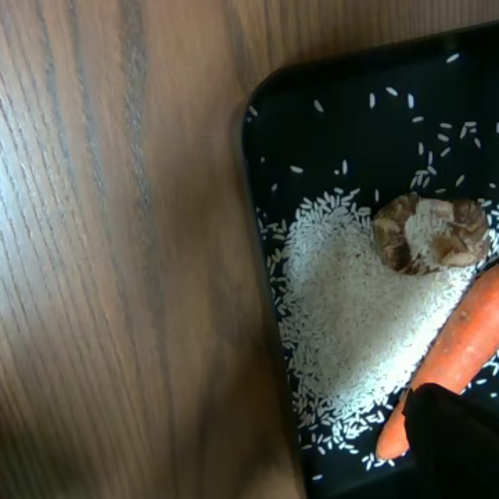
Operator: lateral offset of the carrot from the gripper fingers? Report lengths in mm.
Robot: 162 mm right
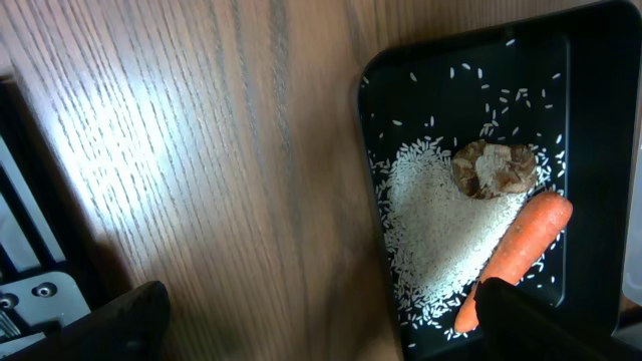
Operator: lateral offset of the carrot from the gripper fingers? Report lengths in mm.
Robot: 163 mm right
